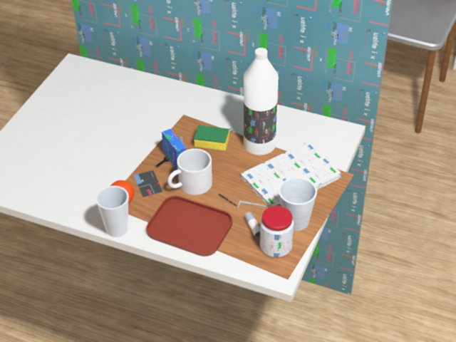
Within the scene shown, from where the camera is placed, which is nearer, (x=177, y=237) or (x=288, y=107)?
(x=177, y=237)

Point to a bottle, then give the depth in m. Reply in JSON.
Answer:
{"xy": [260, 105], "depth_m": 2.226}

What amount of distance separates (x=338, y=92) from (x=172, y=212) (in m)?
0.635

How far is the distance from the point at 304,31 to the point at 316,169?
15.60 inches

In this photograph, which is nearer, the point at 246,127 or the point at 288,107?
the point at 246,127

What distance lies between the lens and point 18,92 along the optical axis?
154.05 inches

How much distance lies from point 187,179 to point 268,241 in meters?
0.292

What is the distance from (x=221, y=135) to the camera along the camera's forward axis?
2357mm

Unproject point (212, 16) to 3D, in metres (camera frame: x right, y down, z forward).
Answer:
(-0.044, -0.440, 2.481)

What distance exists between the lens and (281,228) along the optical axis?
2018mm

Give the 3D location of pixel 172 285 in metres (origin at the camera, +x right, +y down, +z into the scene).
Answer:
(-0.201, 0.410, 3.120)

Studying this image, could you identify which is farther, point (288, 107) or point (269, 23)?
point (288, 107)

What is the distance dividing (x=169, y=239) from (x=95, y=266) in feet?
3.691

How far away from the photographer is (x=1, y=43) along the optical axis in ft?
13.722

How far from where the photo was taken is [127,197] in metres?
2.085

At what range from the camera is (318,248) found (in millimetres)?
2976

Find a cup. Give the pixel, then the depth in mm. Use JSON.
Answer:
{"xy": [299, 196], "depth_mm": 2160}

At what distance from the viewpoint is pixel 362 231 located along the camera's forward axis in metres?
3.293

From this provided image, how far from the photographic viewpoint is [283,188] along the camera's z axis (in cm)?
212.4
